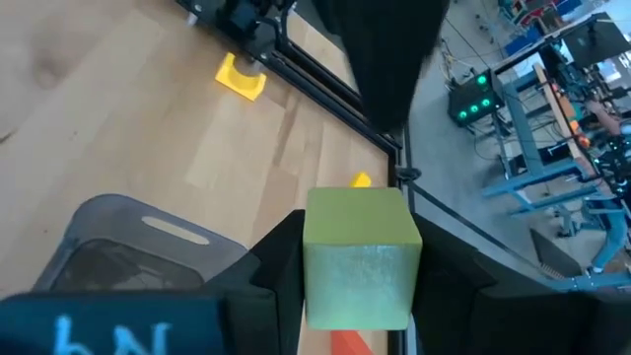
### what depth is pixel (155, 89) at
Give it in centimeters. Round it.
The depth is 37 centimeters.

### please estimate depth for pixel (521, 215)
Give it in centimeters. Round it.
It's about 356 centimeters away.

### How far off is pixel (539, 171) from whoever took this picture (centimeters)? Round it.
274 centimeters.

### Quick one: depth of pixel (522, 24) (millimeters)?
4835 millimeters, roughly.

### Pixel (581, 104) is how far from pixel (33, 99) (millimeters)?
Somewhere around 3946 millimeters.

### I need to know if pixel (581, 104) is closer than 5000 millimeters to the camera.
Yes.

